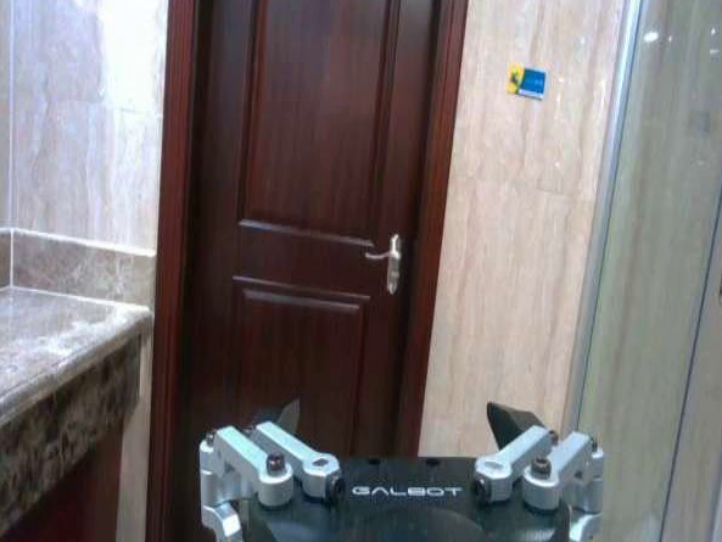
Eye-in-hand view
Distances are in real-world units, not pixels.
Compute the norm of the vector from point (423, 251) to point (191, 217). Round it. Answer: I'd say 0.7 m.
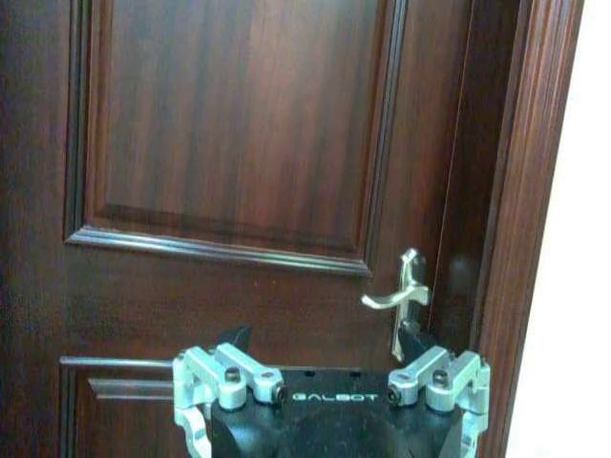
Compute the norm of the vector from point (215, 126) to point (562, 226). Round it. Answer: I'd say 0.5 m.
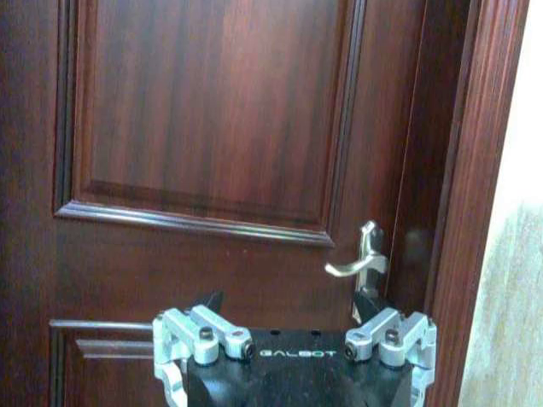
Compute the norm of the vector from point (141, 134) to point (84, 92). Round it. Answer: I'd say 0.1 m.
